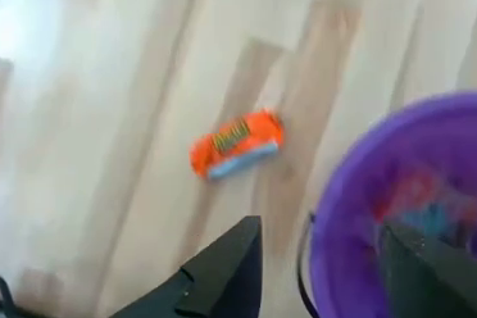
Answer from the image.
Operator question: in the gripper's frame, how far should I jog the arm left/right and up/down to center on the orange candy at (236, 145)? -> left 4.9 centimeters and down 4.5 centimeters
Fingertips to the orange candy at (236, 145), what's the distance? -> 23.2 centimeters
